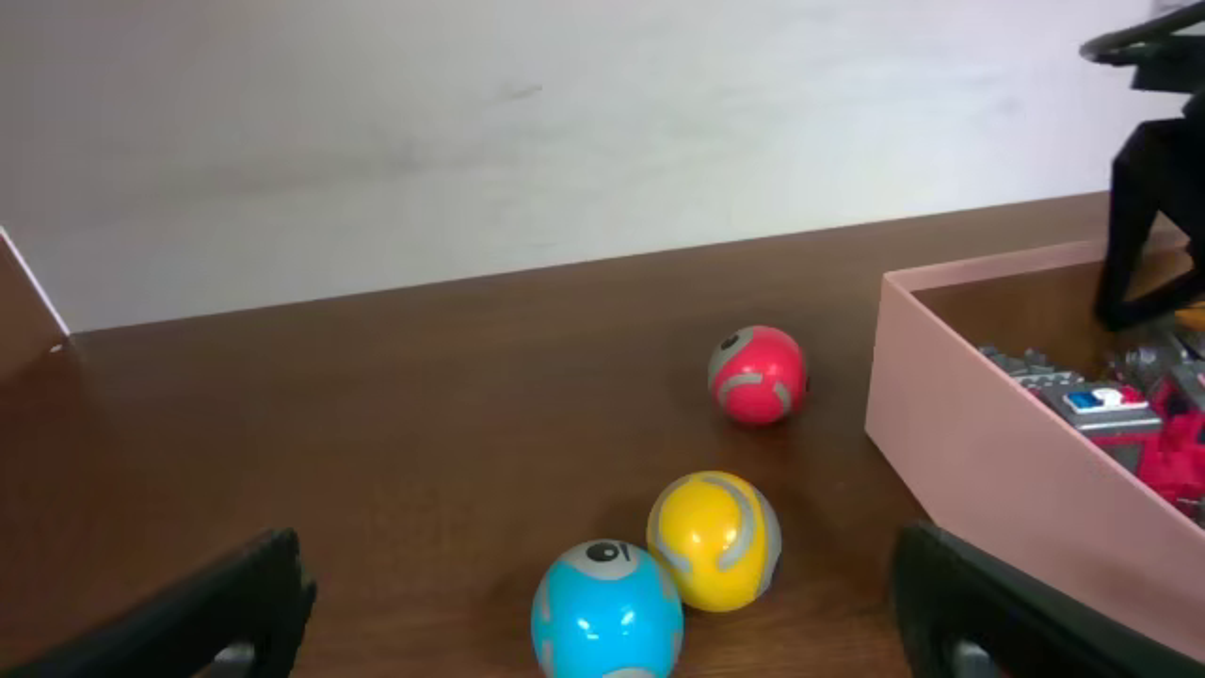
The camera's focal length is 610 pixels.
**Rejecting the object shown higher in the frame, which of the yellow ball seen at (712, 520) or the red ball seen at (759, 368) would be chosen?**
the yellow ball

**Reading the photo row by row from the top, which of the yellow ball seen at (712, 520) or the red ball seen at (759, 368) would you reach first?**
the red ball

